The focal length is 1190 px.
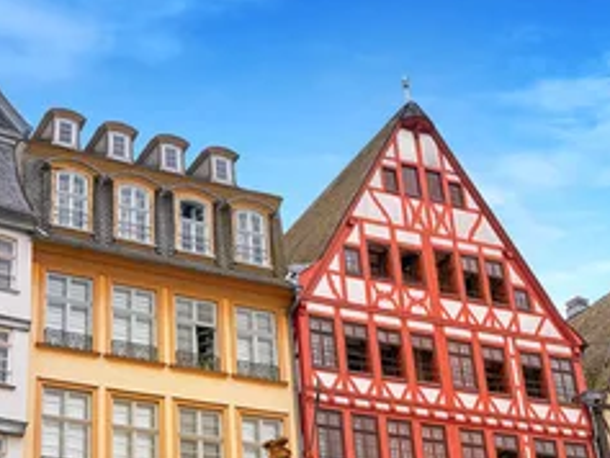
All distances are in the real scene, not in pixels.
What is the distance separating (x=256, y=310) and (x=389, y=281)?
421cm

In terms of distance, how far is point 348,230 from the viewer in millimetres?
32872

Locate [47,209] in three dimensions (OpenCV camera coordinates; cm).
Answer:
(-630, -47, 2871)

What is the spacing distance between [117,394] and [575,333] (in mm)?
14375

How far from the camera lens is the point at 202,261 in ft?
99.9

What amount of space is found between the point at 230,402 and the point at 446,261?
28.6ft

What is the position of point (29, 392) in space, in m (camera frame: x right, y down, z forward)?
(-6.16, 3.66, 26.19)

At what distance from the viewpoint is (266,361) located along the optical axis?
1188 inches

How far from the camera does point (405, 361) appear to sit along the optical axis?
3177 cm

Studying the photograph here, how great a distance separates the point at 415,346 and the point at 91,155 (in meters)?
10.0

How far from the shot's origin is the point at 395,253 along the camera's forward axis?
3329 cm

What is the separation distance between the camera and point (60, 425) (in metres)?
26.4

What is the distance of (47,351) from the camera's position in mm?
26956

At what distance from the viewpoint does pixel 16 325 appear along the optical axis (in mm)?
26505

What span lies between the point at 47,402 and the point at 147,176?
699cm

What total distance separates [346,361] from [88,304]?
6.99 m

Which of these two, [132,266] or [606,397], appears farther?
[606,397]

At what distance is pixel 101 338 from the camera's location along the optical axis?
27913 millimetres

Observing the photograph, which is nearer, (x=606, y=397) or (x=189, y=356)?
(x=189, y=356)

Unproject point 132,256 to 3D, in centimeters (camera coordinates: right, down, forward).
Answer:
(-422, 66, 2888)
